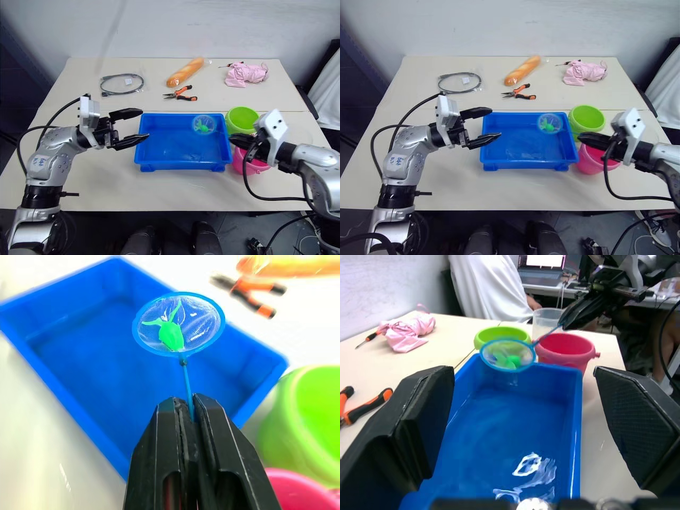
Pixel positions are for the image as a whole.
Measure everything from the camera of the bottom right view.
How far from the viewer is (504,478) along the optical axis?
0.247 m

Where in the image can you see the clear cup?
[547, 320]

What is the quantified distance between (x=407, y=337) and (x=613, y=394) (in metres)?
0.592

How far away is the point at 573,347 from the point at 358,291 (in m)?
0.675

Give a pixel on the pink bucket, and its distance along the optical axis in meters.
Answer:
(566,348), 0.402 meters

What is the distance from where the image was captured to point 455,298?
107.3 centimetres

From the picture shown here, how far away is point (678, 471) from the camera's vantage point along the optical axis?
52 mm

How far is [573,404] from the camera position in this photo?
10.43 inches

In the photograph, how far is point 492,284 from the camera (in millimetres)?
918

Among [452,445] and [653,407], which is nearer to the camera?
[653,407]

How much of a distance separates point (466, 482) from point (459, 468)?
2.0cm

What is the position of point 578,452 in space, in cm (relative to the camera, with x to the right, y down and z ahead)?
(7.0, 7.1, 20.8)

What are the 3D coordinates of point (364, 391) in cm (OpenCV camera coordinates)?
(-28.4, 1.9, 40.9)

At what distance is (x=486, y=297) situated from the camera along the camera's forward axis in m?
0.943

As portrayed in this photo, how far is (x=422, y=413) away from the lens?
6.1cm

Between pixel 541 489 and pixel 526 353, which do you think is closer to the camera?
pixel 541 489

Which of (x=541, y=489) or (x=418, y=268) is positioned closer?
(x=541, y=489)

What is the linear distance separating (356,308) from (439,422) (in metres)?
0.763

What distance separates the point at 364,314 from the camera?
2.198 ft
